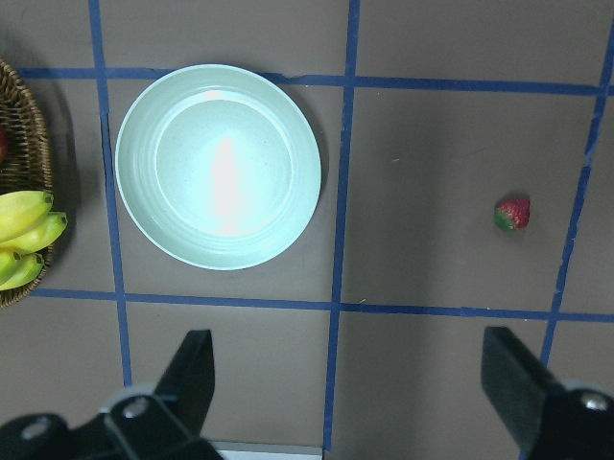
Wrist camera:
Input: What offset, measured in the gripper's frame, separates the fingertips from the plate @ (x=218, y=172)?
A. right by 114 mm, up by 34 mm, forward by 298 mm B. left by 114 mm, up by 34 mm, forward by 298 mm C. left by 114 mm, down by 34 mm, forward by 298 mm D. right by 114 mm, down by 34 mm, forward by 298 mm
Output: B
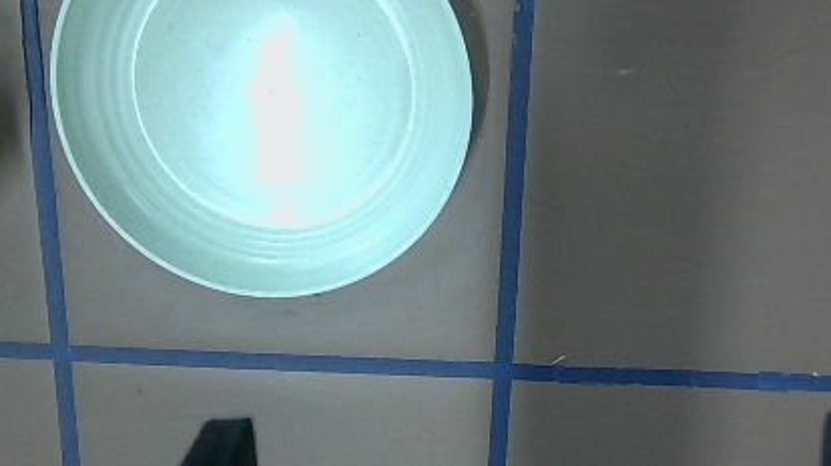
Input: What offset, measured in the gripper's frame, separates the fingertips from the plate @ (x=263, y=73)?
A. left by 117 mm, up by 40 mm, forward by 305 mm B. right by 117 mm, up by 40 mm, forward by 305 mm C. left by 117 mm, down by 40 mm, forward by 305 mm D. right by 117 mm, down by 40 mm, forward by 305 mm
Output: A
